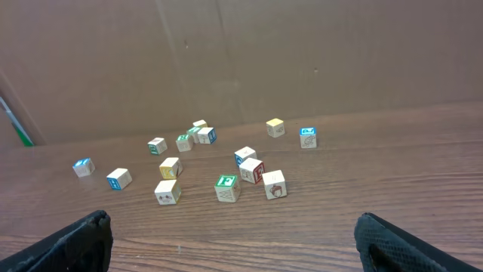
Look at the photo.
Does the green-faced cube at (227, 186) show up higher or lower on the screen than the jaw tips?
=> higher
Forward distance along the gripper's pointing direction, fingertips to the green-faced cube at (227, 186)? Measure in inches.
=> 9.4 inches
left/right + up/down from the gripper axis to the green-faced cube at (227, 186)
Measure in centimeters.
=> 2.0 centimeters to the left and 15.7 centimeters down
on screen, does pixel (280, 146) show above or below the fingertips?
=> above
